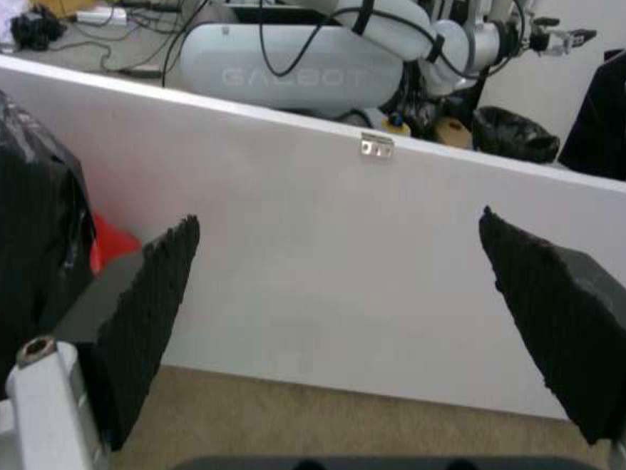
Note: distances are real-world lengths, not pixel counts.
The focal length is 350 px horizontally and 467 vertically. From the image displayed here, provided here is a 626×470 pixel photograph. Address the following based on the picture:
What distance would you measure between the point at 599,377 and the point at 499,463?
1.85 inches

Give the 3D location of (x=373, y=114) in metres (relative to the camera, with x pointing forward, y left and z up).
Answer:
(0.895, -0.157, 0.234)

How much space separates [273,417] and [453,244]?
0.398 metres

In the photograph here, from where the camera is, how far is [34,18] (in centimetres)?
152.6

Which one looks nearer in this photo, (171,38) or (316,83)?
(316,83)

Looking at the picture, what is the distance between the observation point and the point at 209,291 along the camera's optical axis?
1.847ft

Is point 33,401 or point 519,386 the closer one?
point 33,401

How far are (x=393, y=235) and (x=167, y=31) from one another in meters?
2.049

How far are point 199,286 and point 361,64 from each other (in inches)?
19.79

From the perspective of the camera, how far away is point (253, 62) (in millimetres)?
752

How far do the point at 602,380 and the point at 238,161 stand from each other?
16.85 inches

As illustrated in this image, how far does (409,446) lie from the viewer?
65.5cm

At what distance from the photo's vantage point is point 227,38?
0.749 metres

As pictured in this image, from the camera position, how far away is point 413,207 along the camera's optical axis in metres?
0.484

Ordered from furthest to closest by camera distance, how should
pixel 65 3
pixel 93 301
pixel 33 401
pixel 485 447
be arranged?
pixel 65 3 → pixel 485 447 → pixel 93 301 → pixel 33 401

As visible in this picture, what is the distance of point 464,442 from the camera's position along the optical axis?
67.7 centimetres

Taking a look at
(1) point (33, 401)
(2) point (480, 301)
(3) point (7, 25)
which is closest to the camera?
(1) point (33, 401)

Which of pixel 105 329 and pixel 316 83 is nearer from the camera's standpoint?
pixel 105 329

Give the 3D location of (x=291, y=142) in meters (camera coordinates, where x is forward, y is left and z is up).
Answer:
(0.448, 0.027, 0.090)

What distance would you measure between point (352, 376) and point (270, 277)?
231mm

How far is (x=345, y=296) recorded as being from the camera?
22.13 inches

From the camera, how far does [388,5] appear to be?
578 millimetres

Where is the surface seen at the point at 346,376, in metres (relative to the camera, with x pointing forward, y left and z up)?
(0.652, -0.062, -0.199)
